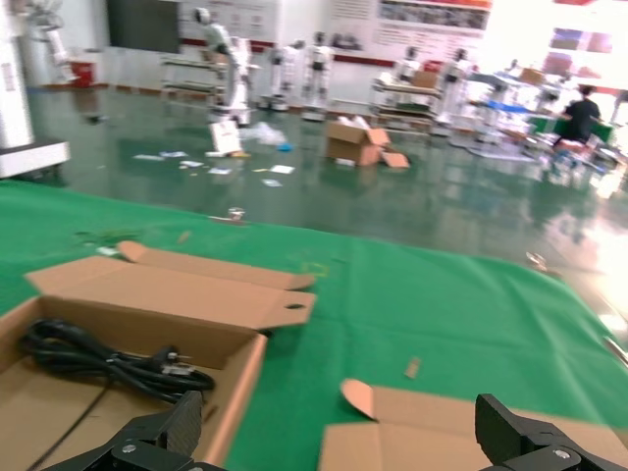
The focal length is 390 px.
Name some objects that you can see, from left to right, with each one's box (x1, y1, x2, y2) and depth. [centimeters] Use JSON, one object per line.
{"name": "open cardboard box", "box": [0, 242, 315, 471], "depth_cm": 42.3}
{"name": "black power cable", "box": [20, 319, 215, 403], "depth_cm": 36.9}
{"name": "red bin", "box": [71, 61, 94, 88], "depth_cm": 558.6}
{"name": "black display screen", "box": [107, 0, 181, 53], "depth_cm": 548.3}
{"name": "white humanoid robot", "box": [194, 8, 255, 126], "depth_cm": 490.5}
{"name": "clear plastic bag", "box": [239, 122, 287, 145], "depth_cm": 483.1}
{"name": "white humanoid robot", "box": [260, 40, 305, 112], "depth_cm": 554.1}
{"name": "white paper sheet", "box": [270, 165, 294, 175], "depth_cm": 384.7}
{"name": "white humanoid robot", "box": [302, 32, 334, 122], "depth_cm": 542.5}
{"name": "open cardboard box", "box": [319, 380, 628, 471], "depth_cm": 34.8}
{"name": "open cardboard box", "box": [326, 122, 409, 168], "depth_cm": 404.0}
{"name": "white humanoid robot", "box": [392, 46, 421, 84], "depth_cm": 509.5}
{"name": "white humanoid robot", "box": [436, 49, 472, 126], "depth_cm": 495.0}
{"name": "white humanoid robot", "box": [503, 59, 523, 78], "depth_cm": 478.6}
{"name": "white humanoid robot", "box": [537, 72, 573, 114], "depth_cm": 456.0}

